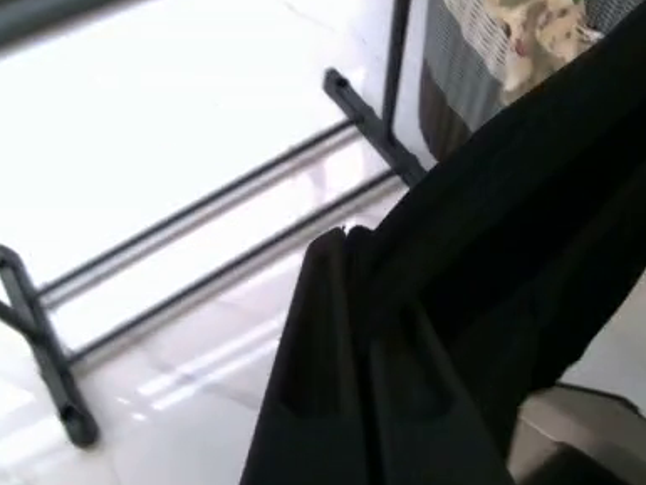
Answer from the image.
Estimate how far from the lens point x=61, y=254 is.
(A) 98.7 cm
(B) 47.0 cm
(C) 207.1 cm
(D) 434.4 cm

A

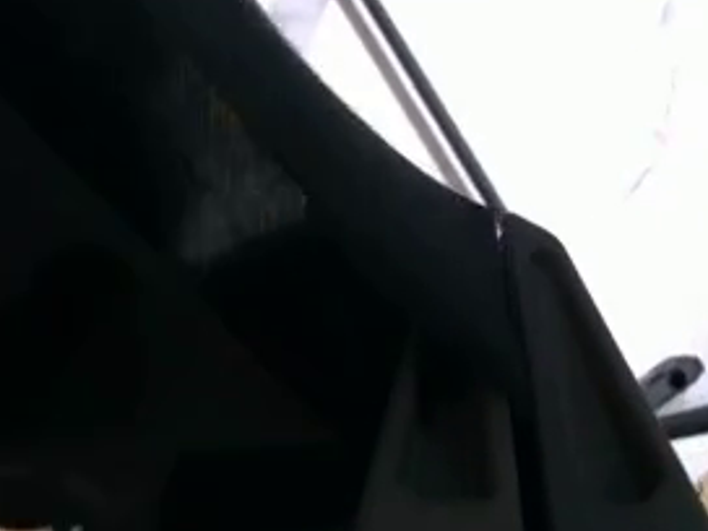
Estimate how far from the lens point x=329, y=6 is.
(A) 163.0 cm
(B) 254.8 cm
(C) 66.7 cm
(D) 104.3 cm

D

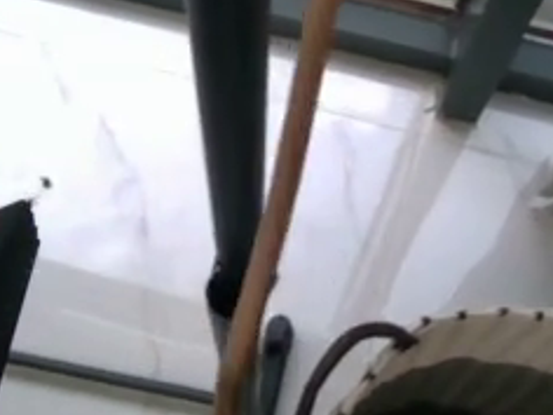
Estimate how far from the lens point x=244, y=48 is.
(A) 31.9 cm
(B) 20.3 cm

B

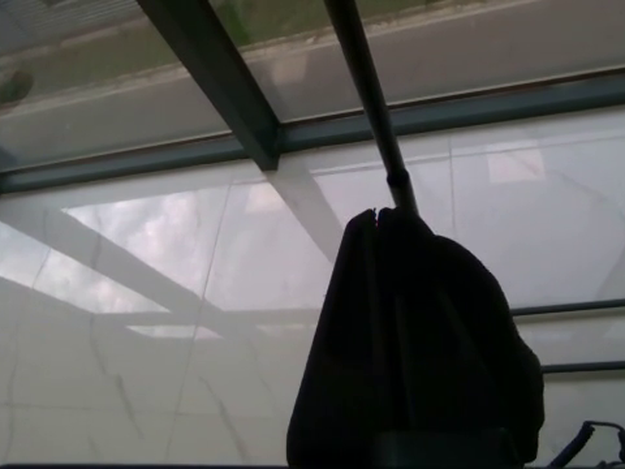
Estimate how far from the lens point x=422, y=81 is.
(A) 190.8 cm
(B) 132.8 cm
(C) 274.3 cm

B

